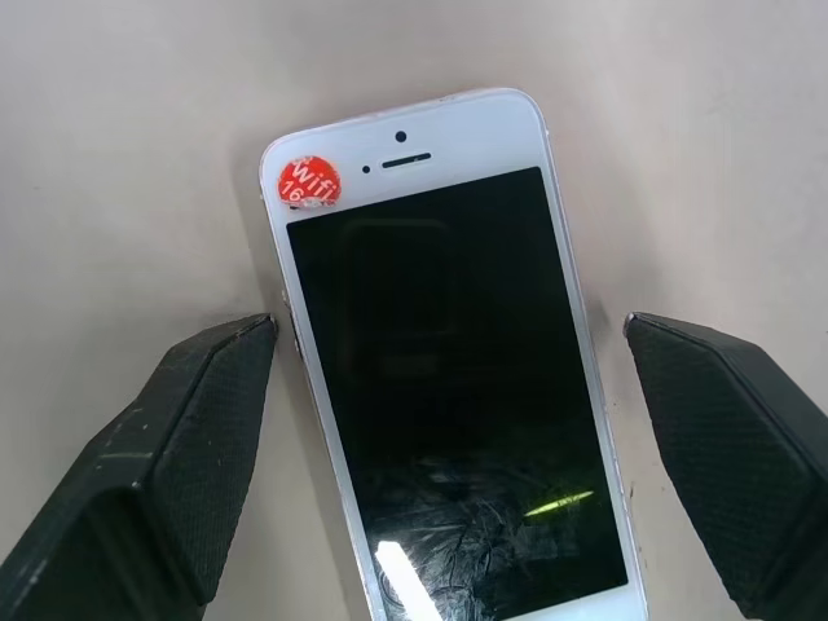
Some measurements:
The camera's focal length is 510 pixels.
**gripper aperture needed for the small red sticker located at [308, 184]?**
0.5 inches.

